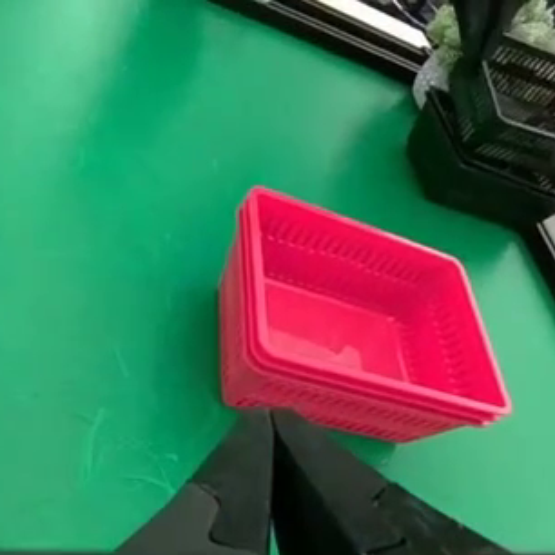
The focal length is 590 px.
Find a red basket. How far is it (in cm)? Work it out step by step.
Pixel: (358, 350)
Edges: (347, 429), (391, 234)
Size in the image = √((391 - 347)² + (429 - 234)²) = 200 px
Actual size ≈ 12.0 cm
Depth = focal length · actual size / size in the image = 590 · 12.0 / 200 = 35.4 cm
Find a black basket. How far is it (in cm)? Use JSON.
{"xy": [535, 107], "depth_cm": 60.5}
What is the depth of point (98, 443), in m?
0.28
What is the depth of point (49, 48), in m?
0.43
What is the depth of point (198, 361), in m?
0.33
